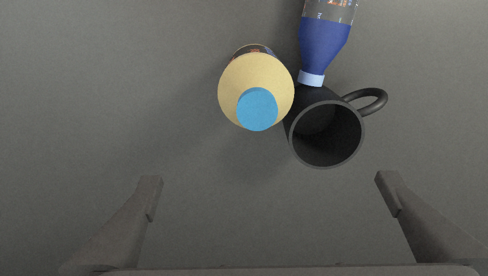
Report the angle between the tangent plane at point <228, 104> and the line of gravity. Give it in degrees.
32
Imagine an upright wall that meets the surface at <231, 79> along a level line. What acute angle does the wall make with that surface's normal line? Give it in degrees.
58
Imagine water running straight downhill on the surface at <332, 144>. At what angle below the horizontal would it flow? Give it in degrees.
89
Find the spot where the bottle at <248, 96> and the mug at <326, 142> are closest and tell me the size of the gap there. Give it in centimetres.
2
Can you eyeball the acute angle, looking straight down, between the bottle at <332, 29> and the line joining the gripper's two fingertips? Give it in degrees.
79
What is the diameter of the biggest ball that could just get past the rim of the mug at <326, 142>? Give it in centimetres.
7
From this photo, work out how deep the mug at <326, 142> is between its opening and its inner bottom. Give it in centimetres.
9
